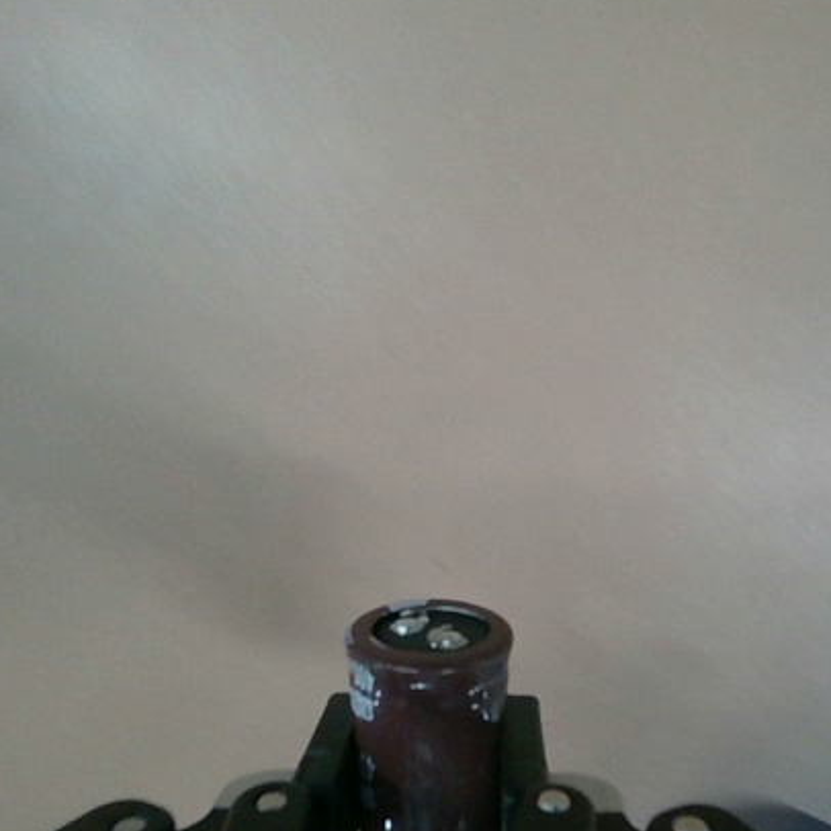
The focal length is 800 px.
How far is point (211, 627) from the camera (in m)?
0.26
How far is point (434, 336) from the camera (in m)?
0.25
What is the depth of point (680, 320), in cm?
24.5
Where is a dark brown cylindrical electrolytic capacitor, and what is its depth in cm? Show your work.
Location: (426, 758)
Edge pixels: (361, 775), (498, 775)
Size in pixels = 498 − 361 = 137 px
Actual size ≈ 2.4 cm
Distance from the camera = focal length × actual size ÷ size in pixels = 800 × 2.4 ÷ 137 = 14.0 cm
